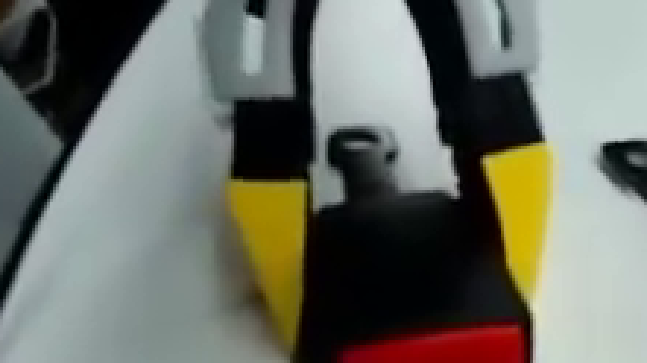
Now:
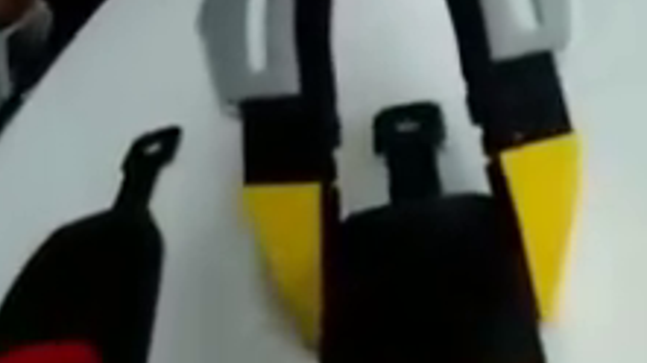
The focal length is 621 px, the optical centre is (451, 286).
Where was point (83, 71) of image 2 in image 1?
[181, 61]
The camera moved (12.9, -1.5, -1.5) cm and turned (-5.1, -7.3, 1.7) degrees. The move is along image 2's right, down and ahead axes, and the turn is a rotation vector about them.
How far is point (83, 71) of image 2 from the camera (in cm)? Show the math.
Match in image 1: (181, 61)
Lens distortion: too large to triangulate
Estimated depth: about 35.8 cm
